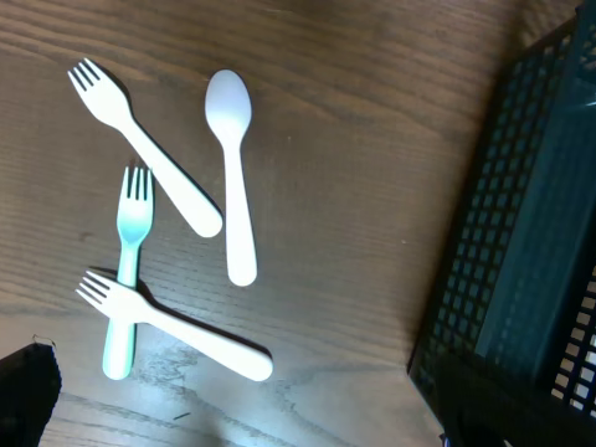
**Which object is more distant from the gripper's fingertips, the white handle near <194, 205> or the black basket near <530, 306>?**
the black basket

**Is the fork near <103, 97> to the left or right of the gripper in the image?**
left

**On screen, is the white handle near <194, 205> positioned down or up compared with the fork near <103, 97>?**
down

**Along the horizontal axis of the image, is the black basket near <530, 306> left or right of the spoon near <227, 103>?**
right

